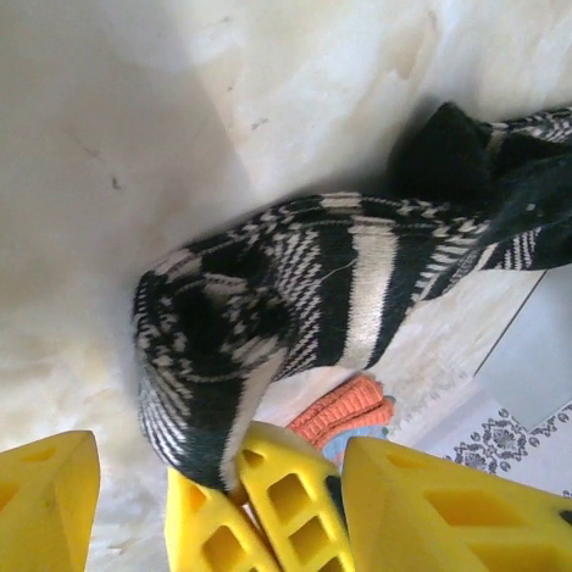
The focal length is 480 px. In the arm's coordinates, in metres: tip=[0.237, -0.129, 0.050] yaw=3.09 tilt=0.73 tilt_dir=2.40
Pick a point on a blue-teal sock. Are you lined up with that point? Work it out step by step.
Blue-teal sock: pixel (343, 409)
Spot straight below the gripper: (174, 390)
Offset right in the picture ≈ 0.096 m
Offset up in the picture ≈ -0.145 m
Picture right, in the arm's axes = (cos(yaw), sin(yaw)) = (cos(3.09), sin(3.09)) = (-0.999, 0.052)
Picture up, in the arm's axes = (-sin(yaw), cos(yaw)) = (-0.052, -0.999)
Move = offset right × picture right + offset up × picture up = 0.096 × (-0.999, 0.052) + (-0.145) × (-0.052, -0.999) = (-0.088, 0.150) m
Target = tip + move = (0.237, -0.129) + (-0.088, 0.150) = (0.149, 0.021) m
Length of the move = √((-0.088)² + 0.150²) = 0.174 m
Lined up (within 0.02 m)? 0.174 ≥ 0.02, so no
